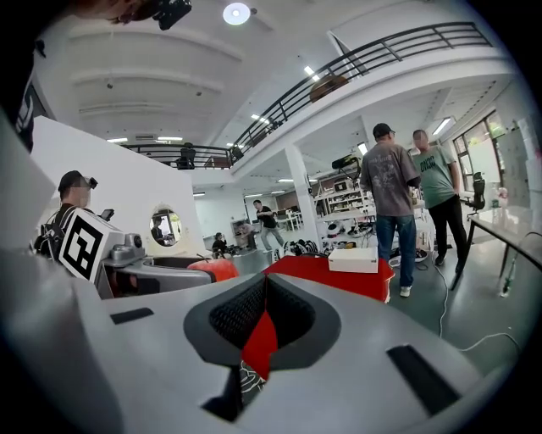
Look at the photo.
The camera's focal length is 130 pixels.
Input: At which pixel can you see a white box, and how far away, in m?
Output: (354, 258), 0.53 metres
